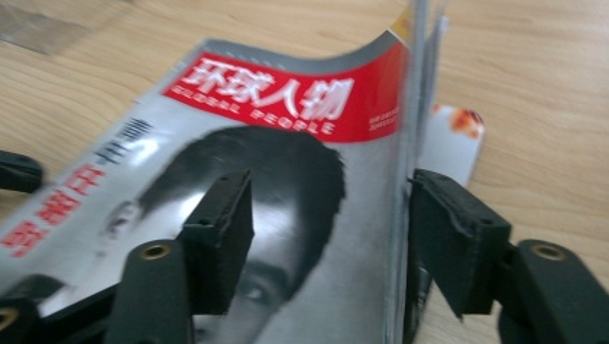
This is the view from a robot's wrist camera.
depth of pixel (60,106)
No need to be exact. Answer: 23 centimeters
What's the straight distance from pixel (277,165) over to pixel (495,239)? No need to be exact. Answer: 12 centimeters
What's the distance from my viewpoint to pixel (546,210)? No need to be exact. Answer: 14 centimeters
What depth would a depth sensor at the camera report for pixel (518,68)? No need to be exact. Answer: 20 centimeters
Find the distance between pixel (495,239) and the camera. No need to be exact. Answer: 7 centimeters
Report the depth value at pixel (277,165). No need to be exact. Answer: 17 centimeters
